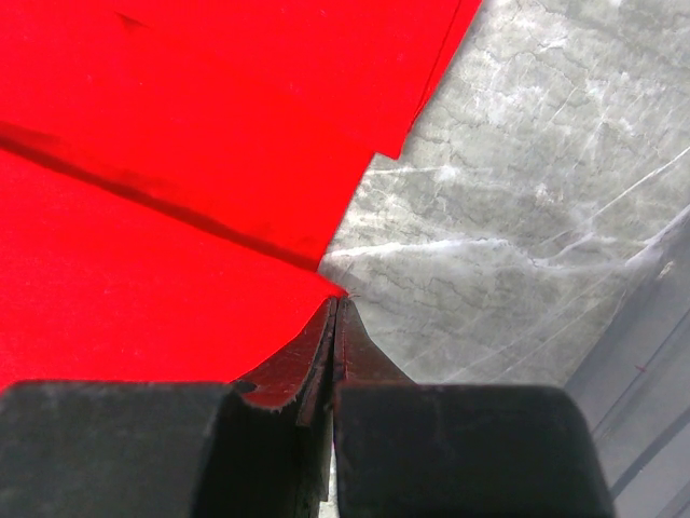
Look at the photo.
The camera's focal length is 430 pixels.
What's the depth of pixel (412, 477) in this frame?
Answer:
~30 millimetres
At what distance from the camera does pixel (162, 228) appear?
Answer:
~158 millimetres
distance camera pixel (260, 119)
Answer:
~147 millimetres
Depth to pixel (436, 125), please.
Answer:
~151 millimetres
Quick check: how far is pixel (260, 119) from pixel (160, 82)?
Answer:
~36 millimetres
